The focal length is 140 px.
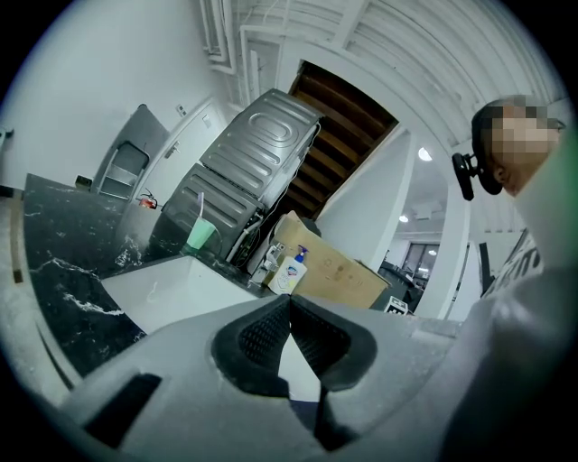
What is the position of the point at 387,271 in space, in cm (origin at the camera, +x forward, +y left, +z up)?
(98.0, -82.9, -37.4)

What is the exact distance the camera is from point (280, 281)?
0.476m

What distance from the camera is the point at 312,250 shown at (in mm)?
524

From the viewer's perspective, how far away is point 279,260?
0.497m

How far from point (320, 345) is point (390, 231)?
1049mm

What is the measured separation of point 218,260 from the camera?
438 millimetres

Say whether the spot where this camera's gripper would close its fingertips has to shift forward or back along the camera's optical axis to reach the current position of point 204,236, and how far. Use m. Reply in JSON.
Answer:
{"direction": "forward", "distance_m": 0.301}

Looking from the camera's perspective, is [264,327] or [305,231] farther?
[305,231]

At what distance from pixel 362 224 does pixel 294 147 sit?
867mm

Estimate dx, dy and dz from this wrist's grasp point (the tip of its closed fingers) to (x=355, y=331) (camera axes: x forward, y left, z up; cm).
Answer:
(-5.7, -2.4, 0.2)

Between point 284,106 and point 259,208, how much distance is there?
2.630ft

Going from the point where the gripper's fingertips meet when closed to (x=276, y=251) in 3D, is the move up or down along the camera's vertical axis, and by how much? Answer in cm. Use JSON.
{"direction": "down", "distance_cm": 3.0}

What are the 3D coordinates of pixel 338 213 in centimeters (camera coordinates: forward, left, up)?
(184.2, -67.5, 19.5)

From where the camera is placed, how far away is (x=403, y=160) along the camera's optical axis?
3.252ft

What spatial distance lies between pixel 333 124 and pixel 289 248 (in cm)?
172.4

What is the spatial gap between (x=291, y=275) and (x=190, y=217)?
671 millimetres

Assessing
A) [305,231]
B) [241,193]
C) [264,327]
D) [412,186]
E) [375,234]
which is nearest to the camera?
[264,327]

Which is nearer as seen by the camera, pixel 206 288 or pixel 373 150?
pixel 206 288

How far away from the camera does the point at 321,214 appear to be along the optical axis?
8.416ft

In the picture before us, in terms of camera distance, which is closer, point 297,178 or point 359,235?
point 359,235

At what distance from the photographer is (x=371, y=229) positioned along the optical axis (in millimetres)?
988

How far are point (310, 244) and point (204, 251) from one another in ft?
1.283

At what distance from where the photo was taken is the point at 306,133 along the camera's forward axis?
32.79 inches

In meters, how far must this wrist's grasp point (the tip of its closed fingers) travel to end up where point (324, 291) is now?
0.494

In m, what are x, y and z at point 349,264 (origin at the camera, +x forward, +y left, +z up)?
(0.525, -0.248, -0.156)

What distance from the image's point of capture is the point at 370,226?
101.7 cm

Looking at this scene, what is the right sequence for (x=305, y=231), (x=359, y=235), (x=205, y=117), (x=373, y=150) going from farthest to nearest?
(x=205, y=117) → (x=373, y=150) → (x=359, y=235) → (x=305, y=231)
